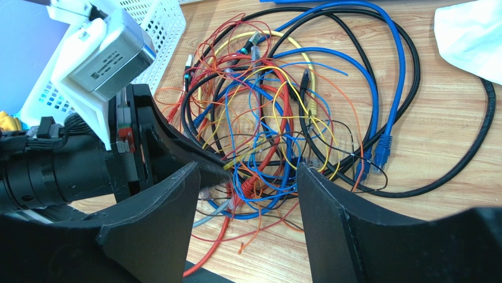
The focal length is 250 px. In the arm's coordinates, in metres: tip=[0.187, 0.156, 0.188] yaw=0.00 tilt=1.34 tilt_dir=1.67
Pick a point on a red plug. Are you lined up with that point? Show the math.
Red plug: pixel (247, 185)
Where the gripper would land if lowered straight down: (311, 213)
Gap right in the image ≈ -0.069 m
Gap up in the image ≈ 0.033 m
Image right, in the arm's axes = (cos(yaw), sin(yaw)) = (cos(0.00), sin(0.00)) = (1.000, 0.000)
Image up, in the arm's axes = (-sin(yaw), cos(yaw)) = (0.000, 1.000)
Move = gap right × image right + gap up × image up = -0.069 × (1.000, 0.000) + 0.033 × (0.000, 1.000) = (-0.069, 0.033) m
Goal = tip + move = (0.187, 0.156) + (-0.069, 0.033) = (0.118, 0.189) m
Distance to move = √((-0.069)² + 0.033²) = 0.076 m
Lined up (within 0.02 m)? 0.076 ≥ 0.02, so no
